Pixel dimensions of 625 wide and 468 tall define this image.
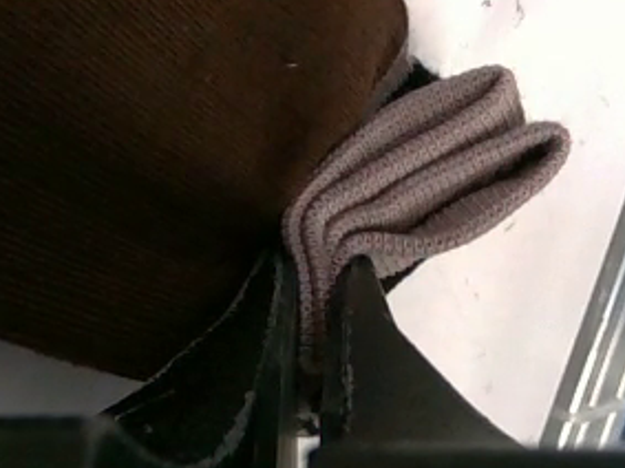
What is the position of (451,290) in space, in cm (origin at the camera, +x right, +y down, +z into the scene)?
(3.4, 1.3, 21.1)

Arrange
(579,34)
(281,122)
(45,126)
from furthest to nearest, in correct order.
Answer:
(579,34) > (281,122) > (45,126)

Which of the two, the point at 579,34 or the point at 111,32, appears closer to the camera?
the point at 111,32

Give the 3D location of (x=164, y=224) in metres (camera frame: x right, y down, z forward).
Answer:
(-0.020, -0.002, 0.121)

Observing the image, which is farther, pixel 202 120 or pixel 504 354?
pixel 504 354

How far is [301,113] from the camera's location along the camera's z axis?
5.20 inches

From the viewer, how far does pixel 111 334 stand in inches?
4.81

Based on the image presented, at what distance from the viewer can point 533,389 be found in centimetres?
27.3

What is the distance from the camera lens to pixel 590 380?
0.306 m

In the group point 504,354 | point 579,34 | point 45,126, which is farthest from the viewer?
point 504,354

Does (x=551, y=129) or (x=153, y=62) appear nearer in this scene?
(x=153, y=62)

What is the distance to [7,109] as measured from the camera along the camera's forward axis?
3.91 inches

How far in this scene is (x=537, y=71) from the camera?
0.681 feet

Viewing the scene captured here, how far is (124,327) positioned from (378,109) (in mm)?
55

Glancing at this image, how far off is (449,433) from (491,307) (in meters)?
0.158

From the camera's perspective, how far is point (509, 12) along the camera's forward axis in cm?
18.9

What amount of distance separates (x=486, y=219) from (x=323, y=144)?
0.031m

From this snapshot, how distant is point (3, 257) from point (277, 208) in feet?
0.142

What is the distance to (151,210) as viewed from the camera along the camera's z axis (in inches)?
4.67

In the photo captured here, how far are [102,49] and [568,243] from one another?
186 mm

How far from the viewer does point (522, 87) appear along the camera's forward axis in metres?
0.204

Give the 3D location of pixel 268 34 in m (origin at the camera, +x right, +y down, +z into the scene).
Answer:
(-0.006, -0.029, 0.123)
